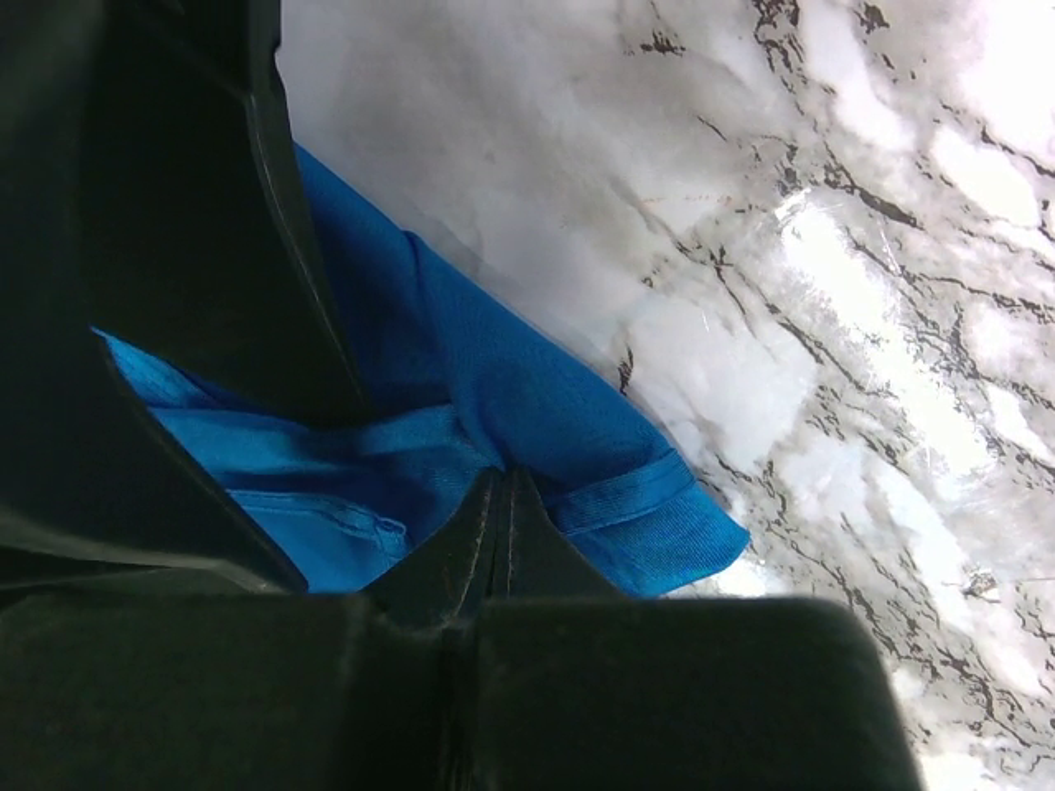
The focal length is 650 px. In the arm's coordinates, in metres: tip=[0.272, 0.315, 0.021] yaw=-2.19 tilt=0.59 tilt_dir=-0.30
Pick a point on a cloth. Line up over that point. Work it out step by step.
Cloth: at (473, 394)
Where the gripper would land: (513, 470)
Offset right in the image: about -0.006 m
Offset up in the image: about 0.023 m
Image right, in the arm's axes = (cos(yaw), sin(yaw)) = (cos(-2.19), sin(-2.19)) = (-0.580, -0.814)
Image up, in the arm's axes = (-sin(yaw), cos(yaw)) = (0.814, -0.580)
Move = offset right * image right + offset up * image up = -0.006 * (-0.580, -0.814) + 0.023 * (0.814, -0.580) = (0.022, -0.008) m
Goal = tip + move = (0.272, 0.315) + (0.022, -0.008) = (0.294, 0.307) m
Length of the move = sqrt(0.022^2 + (-0.008)^2) = 0.023 m
Lined up before moving (within 0.02 m)? 0.023 >= 0.02, so no
